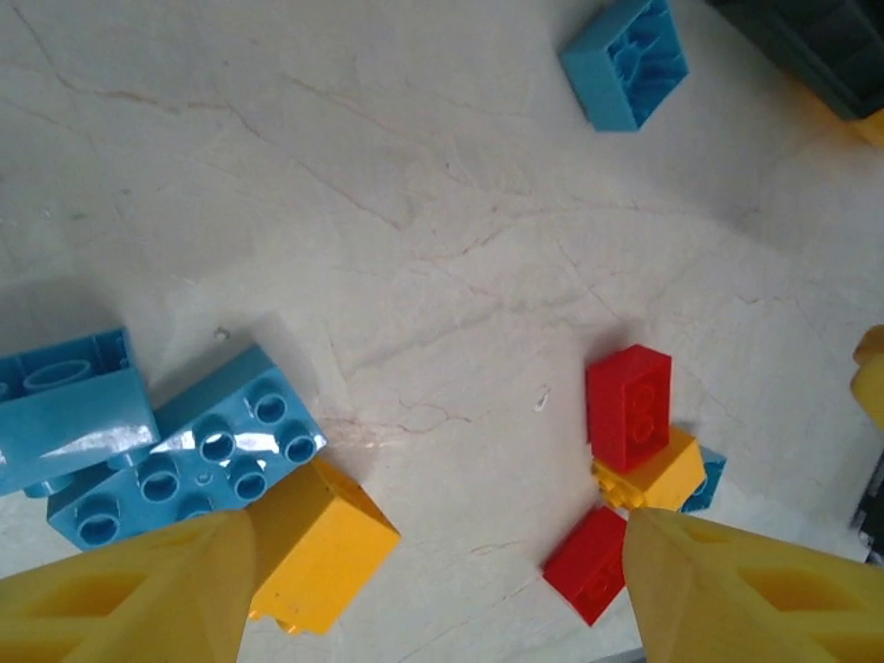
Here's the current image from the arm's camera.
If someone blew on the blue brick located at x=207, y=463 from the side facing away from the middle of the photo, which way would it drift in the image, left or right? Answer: Right.
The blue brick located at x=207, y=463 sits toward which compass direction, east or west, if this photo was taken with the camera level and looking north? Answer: West.
